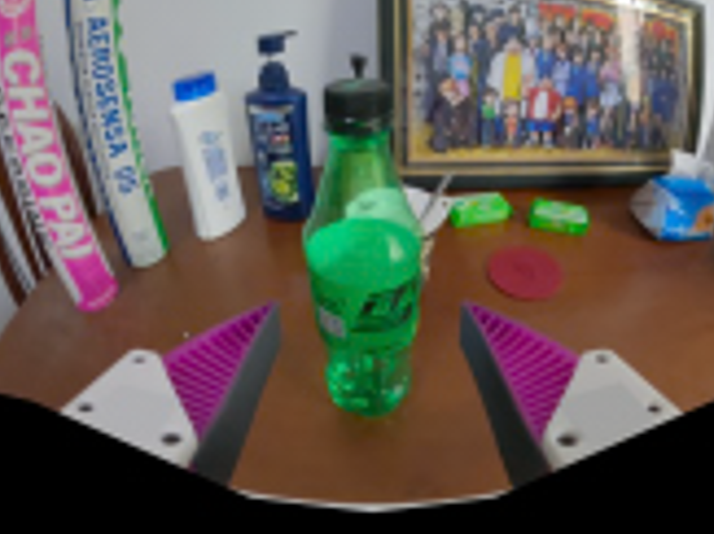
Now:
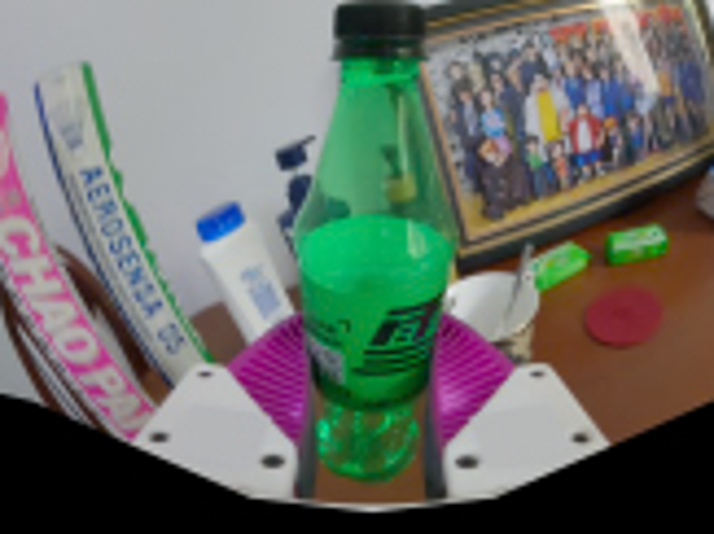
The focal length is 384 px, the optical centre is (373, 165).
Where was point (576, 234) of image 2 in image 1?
[507, 189]
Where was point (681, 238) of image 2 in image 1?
[603, 229]
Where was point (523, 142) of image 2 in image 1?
[482, 92]
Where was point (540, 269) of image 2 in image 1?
[463, 206]
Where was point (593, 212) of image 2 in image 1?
[530, 176]
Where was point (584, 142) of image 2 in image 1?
[540, 111]
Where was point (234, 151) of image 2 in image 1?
[223, 31]
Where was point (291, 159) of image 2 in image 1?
[268, 46]
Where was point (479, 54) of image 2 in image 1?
[465, 3]
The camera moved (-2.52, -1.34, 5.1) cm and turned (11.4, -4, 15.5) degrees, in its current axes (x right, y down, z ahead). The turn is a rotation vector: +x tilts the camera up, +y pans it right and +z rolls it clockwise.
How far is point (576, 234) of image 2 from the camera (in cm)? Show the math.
Same point in image 1: (507, 189)
Lens distortion: too large to triangulate
Depth ≈ 49.3 cm
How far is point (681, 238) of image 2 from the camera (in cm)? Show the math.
Same point in image 1: (603, 229)
Lens distortion: too large to triangulate
Depth ≈ 37.2 cm
